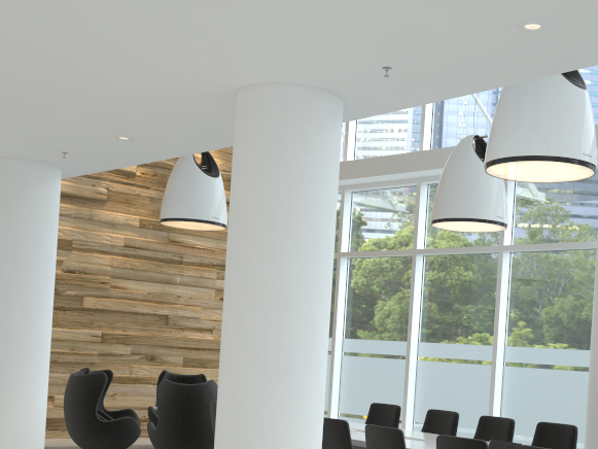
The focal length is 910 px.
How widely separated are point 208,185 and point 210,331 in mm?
4328

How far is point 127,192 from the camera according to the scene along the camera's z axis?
48.4 feet

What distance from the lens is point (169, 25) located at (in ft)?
15.3

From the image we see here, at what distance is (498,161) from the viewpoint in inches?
278

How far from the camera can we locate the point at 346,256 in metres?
14.9

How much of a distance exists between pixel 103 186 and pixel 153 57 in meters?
9.60

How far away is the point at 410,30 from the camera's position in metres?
4.45

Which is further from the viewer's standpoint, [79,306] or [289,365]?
[79,306]

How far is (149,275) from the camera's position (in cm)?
1486

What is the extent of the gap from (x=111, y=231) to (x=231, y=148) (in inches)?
106

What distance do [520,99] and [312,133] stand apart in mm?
2299

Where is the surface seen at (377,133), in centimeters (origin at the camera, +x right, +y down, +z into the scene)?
(127, -145, 1501)

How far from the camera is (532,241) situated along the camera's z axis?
41.1 ft

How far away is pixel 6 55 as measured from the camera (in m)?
5.37

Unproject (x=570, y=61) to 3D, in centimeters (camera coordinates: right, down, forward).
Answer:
(137, -82, 469)

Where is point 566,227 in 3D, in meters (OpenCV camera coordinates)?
(3.58, 0.03, 12.15)

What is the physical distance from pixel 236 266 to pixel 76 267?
9.19 metres

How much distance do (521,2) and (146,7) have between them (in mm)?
1709

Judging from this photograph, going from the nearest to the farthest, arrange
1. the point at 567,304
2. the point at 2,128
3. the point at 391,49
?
the point at 391,49, the point at 2,128, the point at 567,304

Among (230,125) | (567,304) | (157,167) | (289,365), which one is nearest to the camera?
(289,365)

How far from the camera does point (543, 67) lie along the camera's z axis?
4.81m

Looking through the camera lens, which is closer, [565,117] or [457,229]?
[565,117]

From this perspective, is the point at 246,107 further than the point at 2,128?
No
